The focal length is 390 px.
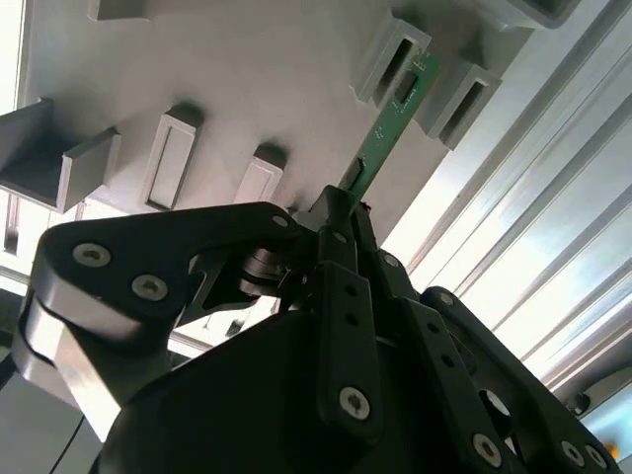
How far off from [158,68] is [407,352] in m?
0.17

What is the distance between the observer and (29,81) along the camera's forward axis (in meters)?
0.20

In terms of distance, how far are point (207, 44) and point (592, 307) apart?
0.28 m

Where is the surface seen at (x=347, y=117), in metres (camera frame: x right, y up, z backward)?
(0.016, 0.059, -0.196)

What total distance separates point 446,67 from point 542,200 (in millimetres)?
98

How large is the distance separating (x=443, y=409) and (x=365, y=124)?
153 mm

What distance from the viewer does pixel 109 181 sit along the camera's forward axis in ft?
0.72

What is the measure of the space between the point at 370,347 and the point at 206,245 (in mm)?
44

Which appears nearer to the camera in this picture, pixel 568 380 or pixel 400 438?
pixel 400 438

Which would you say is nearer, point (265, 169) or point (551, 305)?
point (265, 169)

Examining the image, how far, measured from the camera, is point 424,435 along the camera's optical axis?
2.89 inches

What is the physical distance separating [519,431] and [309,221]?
0.08 m

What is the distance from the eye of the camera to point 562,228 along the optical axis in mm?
230

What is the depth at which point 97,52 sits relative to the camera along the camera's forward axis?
7.29 inches

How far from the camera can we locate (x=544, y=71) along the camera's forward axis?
186mm

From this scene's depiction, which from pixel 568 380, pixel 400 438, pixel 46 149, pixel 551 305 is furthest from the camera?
pixel 568 380

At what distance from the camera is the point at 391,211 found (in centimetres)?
22.3

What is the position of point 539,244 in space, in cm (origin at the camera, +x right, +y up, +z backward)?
(13.7, -0.6, -23.6)

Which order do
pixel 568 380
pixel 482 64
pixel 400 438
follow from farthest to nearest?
1. pixel 568 380
2. pixel 482 64
3. pixel 400 438

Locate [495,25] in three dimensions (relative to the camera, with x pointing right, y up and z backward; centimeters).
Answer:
(8.1, 9.3, -17.3)

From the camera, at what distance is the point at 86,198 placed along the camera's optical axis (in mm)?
236

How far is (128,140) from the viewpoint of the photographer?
0.681 ft

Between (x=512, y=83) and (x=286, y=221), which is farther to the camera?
(x=512, y=83)
